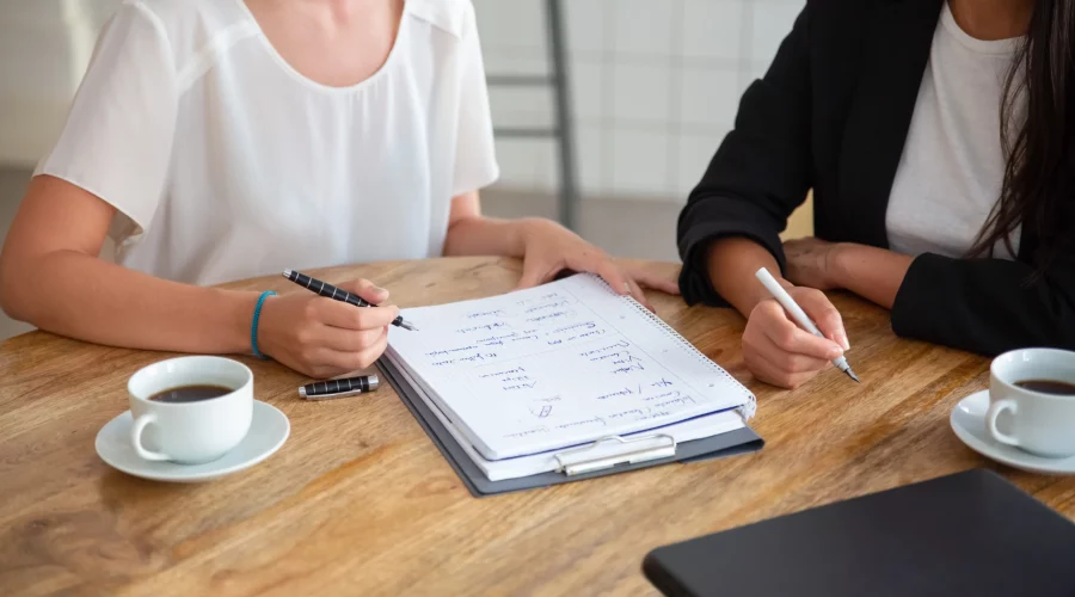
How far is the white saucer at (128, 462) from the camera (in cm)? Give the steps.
Edge pixels: (94, 446), (291, 430)
True span across the view ≈ 17.3 cm
Span in the image = √((291 - 94)² + (446 - 430)²) = 198 px
Focal length ≈ 1110 px
Depth = focal length × true span / span in the image = 1110 × 17.3 / 198 = 97.0 cm
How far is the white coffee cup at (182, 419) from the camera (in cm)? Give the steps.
Edge pixels: (129, 409), (253, 409)
True span across the view ≈ 10.5 cm
Span in the image = 253 - 129 = 124 px
Depth = focal length × true span / span in the image = 1110 × 10.5 / 124 = 94.0 cm
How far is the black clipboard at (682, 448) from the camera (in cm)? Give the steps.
Edge pixels: (376, 368), (763, 441)
True span across the view ≈ 35.6 cm
Span in the image = √((763 - 376)² + (441 - 368)²) = 394 px
Depth = focal length × true span / span in the image = 1110 × 35.6 / 394 = 100.3 cm
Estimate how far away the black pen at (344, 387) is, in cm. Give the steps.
Edge pixels: (298, 392), (379, 382)
True span across the view ≈ 8.2 cm
Span in the image = √((379 - 298)² + (392 - 382)²) = 82 px
Depth = focal length × true span / span in the image = 1110 × 8.2 / 82 = 111.0 cm
